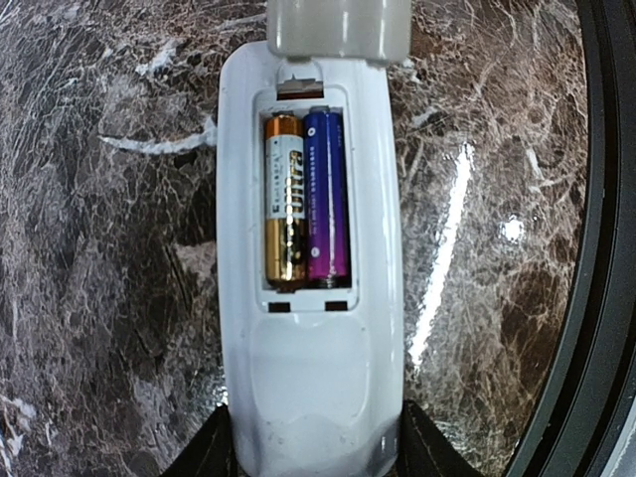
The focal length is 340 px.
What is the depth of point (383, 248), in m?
0.082
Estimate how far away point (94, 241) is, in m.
0.106
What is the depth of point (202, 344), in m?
0.101
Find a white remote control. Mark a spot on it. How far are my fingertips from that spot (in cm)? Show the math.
Where the fingertips would meet: pixel (317, 420), depth ≈ 9.2 cm
White remote control: pixel (311, 388), depth ≈ 7.8 cm
Ahead = object depth - fingertip depth = 7.8 - 9.2 = -1.4 cm
Right of the fingertips ≈ -0.2 cm
Down from the fingertips ≈ -1.8 cm
Straight-line distance = sqrt(ahead^2 + right^2 + down^2) = sqrt((-1.4)^2 + (-0.2)^2 + (-1.8)^2) = 2.3 cm
